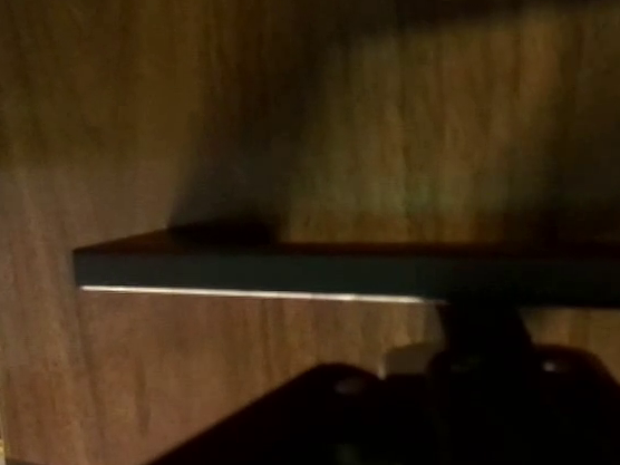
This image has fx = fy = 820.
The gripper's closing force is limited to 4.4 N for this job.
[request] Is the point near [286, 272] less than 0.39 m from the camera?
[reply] Yes
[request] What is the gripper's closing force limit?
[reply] 4.4 N
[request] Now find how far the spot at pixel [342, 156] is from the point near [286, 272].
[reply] 0.047 m
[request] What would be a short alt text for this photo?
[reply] Dark bar against a brown wood-grain surface
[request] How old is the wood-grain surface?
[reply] I can't tell its age from a photo.
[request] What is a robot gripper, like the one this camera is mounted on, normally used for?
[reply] Grasping and moving objects
